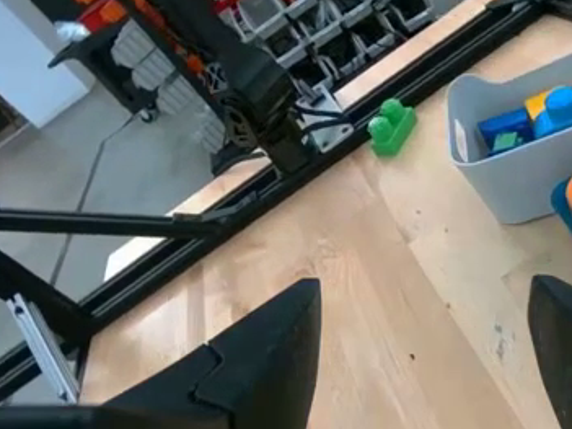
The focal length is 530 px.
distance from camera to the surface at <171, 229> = 68.2 centimeters
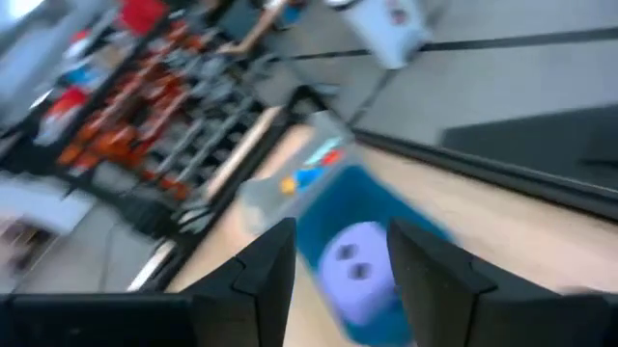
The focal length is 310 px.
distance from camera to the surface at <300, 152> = 53.4 centimeters
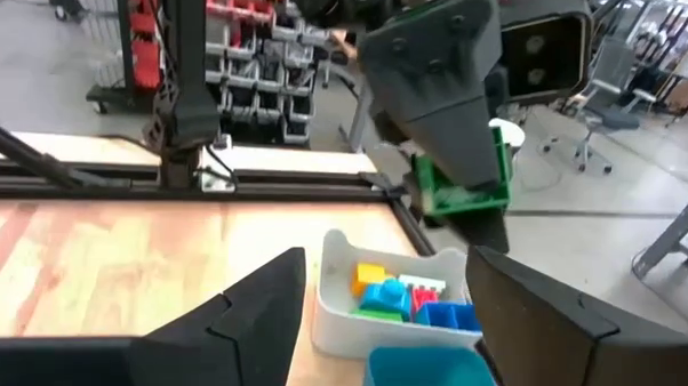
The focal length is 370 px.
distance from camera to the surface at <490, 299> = 8.8 centimeters
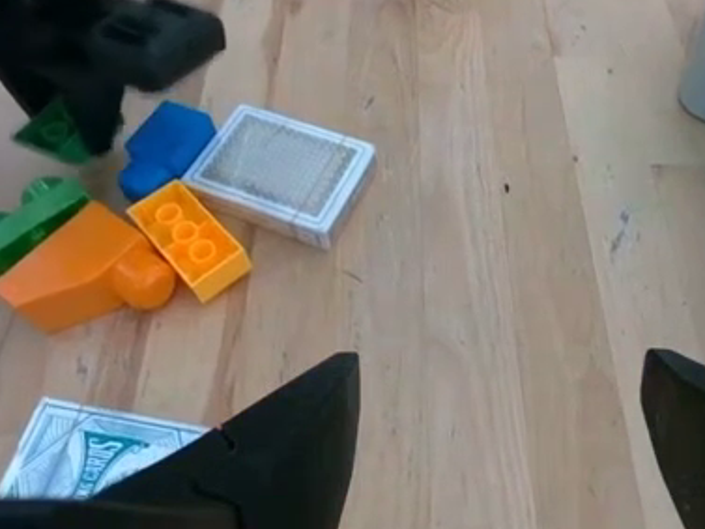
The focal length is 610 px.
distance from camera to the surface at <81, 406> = 30.4 centimeters
